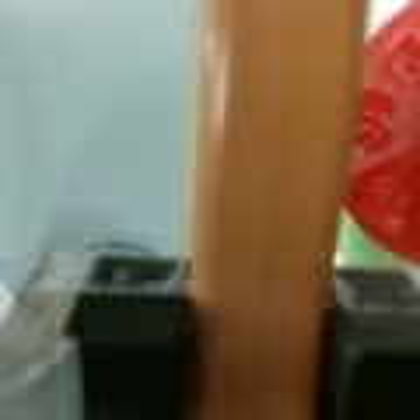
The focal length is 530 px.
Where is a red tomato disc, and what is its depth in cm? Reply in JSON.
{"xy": [383, 197], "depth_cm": 13.3}
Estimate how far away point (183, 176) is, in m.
0.24
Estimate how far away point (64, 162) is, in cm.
32.1
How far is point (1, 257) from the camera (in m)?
0.36
